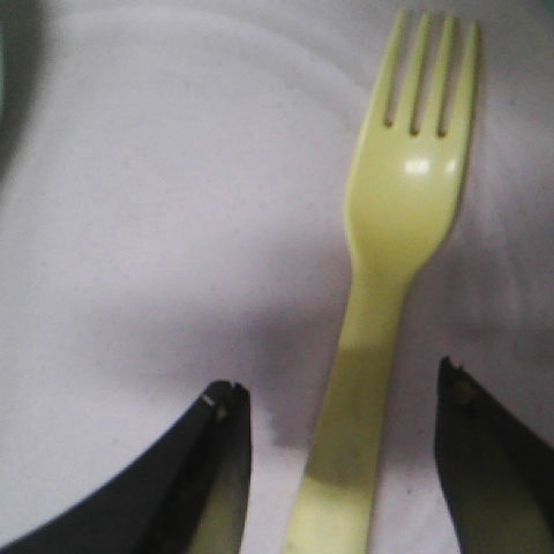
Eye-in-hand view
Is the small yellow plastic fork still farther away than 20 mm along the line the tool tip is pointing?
Yes
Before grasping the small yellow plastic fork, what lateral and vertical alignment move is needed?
Right by 15 mm, then up by 48 mm
